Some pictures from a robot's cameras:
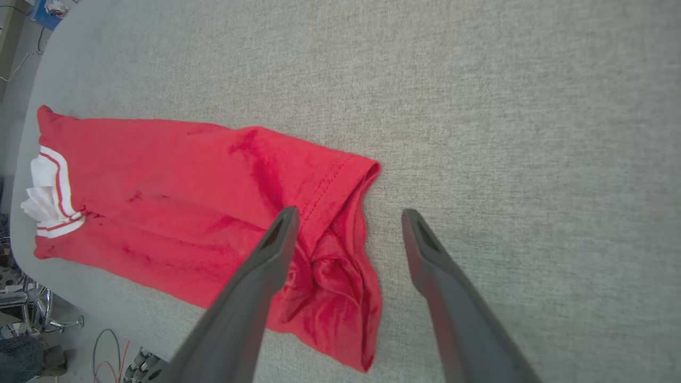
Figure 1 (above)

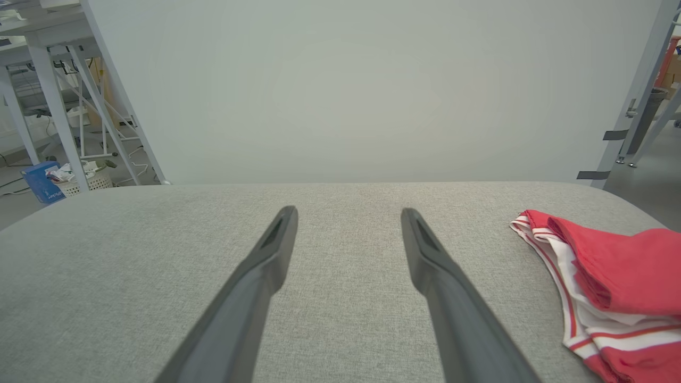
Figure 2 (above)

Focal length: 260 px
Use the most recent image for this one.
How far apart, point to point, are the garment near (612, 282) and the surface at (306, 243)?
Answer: about 270 mm
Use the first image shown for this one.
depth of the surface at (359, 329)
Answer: about 137 mm
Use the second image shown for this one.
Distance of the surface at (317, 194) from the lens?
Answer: about 430 mm
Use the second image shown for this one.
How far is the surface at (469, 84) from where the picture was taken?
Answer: about 526 mm
